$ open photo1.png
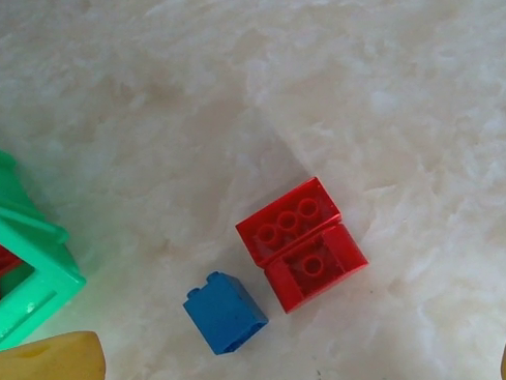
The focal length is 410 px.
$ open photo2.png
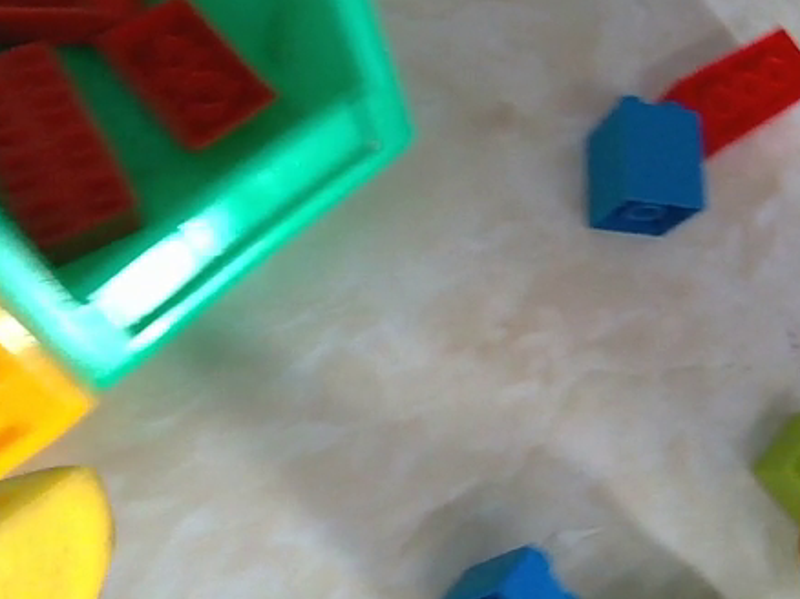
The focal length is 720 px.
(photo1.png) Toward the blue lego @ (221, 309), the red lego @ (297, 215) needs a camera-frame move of 1.8 inches left, 2.2 inches down and 1.0 inches back.
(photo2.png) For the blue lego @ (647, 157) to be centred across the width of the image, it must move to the left.
